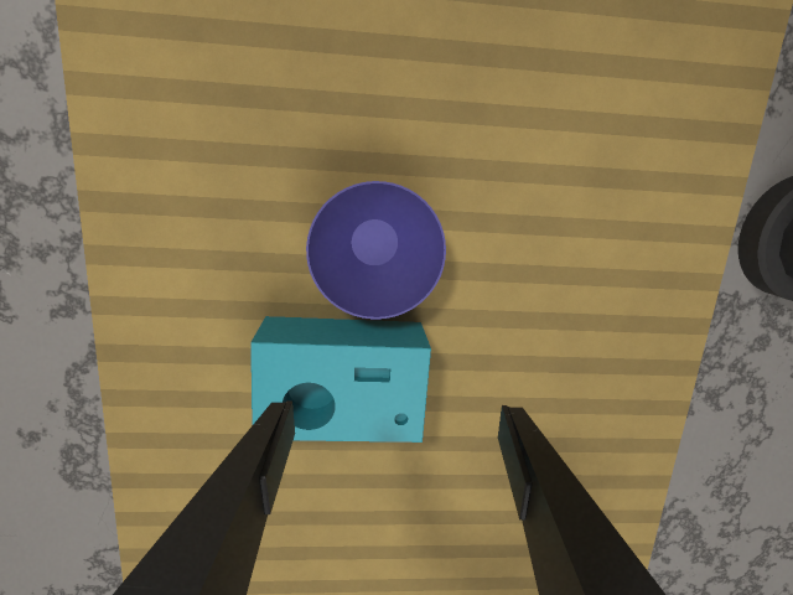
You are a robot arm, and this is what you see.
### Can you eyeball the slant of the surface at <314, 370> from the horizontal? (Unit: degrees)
0

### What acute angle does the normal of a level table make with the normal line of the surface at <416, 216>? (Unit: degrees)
55

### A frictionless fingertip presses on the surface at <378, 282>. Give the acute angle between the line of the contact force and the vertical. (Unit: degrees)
51

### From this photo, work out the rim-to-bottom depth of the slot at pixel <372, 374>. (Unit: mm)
6

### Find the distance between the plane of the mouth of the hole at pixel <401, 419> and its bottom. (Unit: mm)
5

